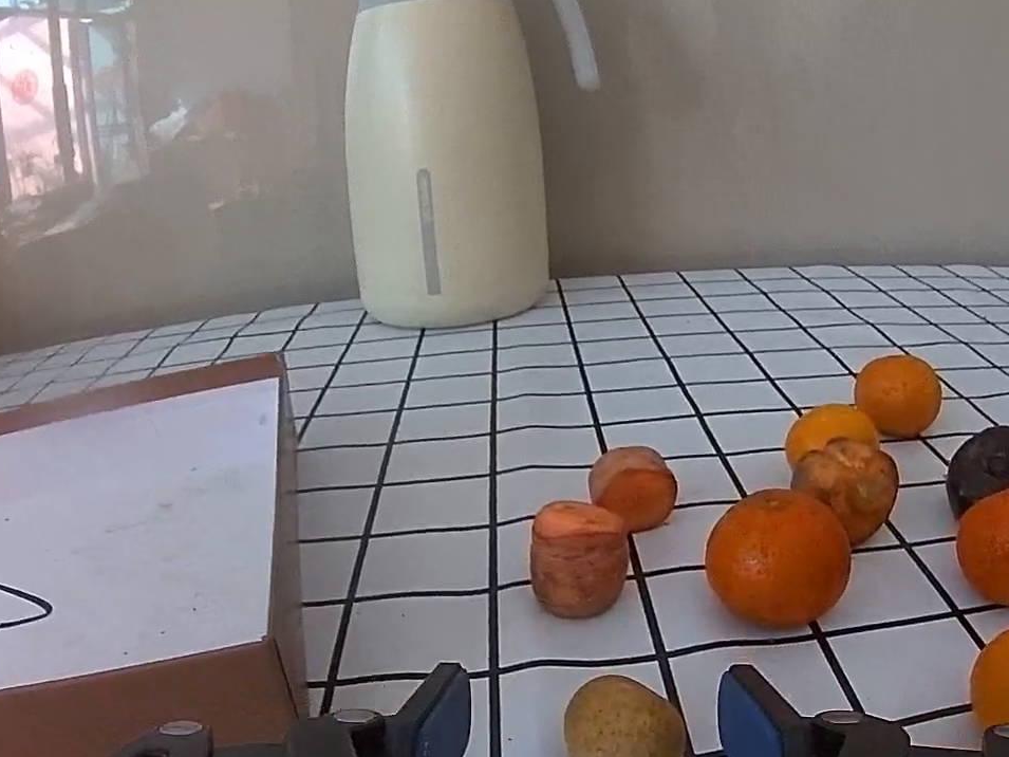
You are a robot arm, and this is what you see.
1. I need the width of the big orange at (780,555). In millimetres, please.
42 millimetres.
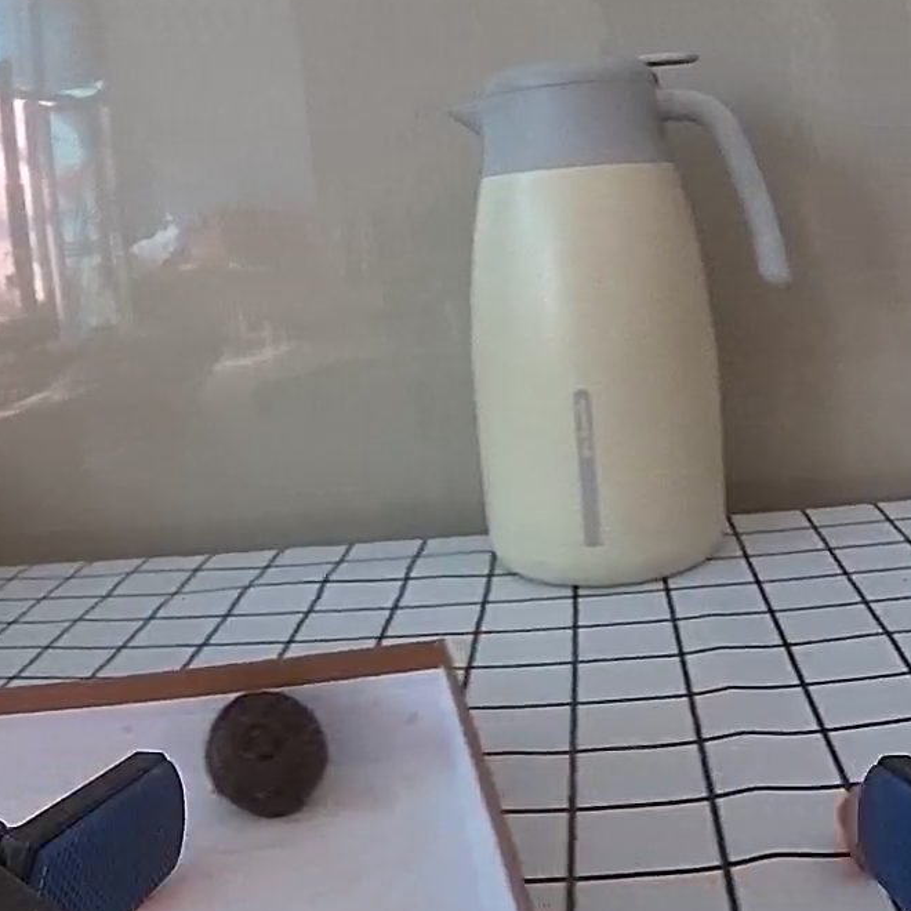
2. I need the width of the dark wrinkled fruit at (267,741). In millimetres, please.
41 millimetres.
